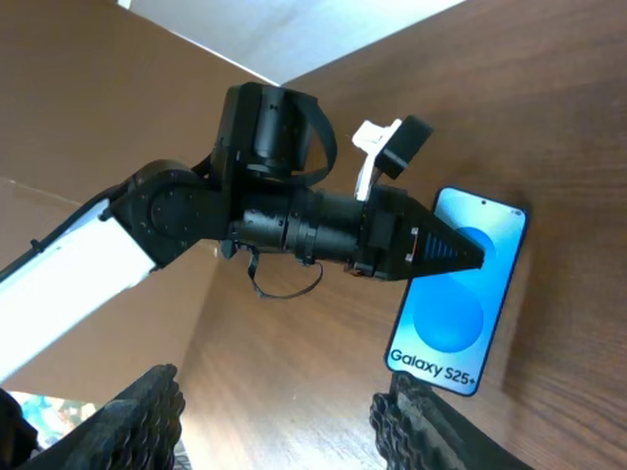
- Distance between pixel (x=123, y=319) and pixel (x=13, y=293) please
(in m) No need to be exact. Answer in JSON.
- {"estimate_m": 0.67}
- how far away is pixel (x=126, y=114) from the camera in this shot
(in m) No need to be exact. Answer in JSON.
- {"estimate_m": 0.83}
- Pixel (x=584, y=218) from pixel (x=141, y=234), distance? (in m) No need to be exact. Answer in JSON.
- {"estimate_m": 0.33}
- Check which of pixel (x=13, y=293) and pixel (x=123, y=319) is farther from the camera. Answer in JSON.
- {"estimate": "pixel (x=123, y=319)"}
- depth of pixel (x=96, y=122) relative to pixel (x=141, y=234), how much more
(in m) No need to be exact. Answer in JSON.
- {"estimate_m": 0.52}
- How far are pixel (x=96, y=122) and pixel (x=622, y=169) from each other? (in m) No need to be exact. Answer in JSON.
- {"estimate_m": 0.83}
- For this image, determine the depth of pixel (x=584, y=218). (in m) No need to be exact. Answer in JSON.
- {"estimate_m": 0.33}
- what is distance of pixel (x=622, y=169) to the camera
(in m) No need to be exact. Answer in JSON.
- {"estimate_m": 0.32}
